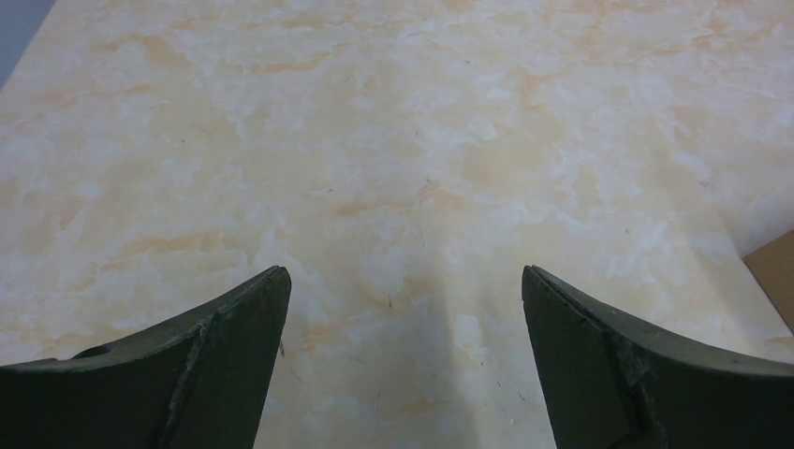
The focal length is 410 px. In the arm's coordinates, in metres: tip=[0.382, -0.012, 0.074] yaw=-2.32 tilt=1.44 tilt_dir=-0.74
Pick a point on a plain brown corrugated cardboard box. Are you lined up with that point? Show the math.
Plain brown corrugated cardboard box: at (770, 261)
Going straight down, the gripper lands at: (406, 327)
Offset right in the image ≈ 0.183 m
Offset up in the image ≈ 0.029 m
Image right, in the arm's axes = (cos(yaw), sin(yaw)) = (cos(-2.32), sin(-2.32)) = (-0.681, -0.732)
Image up, in the arm's axes = (-sin(yaw), cos(yaw)) = (0.732, -0.681)
Move = offset right * image right + offset up * image up = 0.183 * (-0.681, -0.732) + 0.029 * (0.732, -0.681) = (-0.103, -0.154) m
New position = tip + move = (0.382, -0.012) + (-0.103, -0.154) = (0.279, -0.166) m
Distance to move = sqrt((-0.103)^2 + (-0.154)^2) = 0.185 m
Lined up (within 0.02 m)? 0.185 >= 0.02, so no
